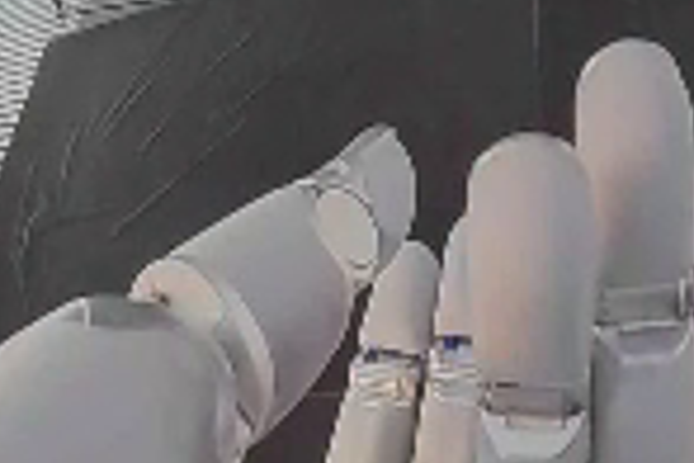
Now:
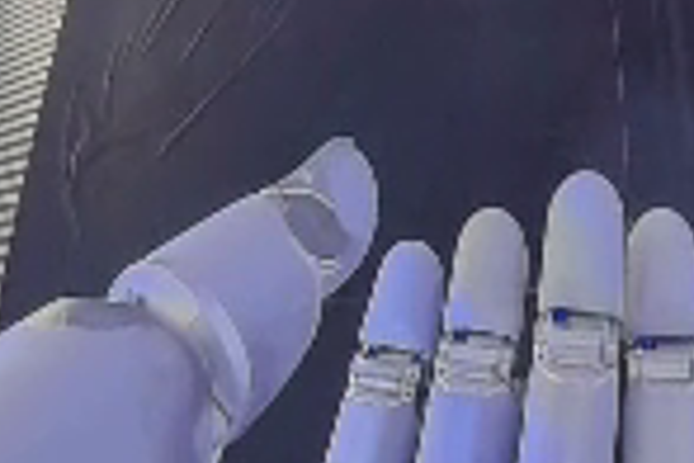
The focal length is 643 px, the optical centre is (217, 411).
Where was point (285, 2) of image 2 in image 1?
[240, 111]
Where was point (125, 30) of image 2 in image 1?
[86, 114]
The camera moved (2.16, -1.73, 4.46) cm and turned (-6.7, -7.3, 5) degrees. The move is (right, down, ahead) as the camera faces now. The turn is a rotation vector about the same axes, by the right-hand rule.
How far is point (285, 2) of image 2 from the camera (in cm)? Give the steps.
Match in image 1: (240, 111)
Lens distortion: too large to triangulate
Depth ≈ 94.4 cm
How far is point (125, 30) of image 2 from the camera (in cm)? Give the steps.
Match in image 1: (86, 114)
Lens distortion: too large to triangulate
Depth ≈ 113.4 cm
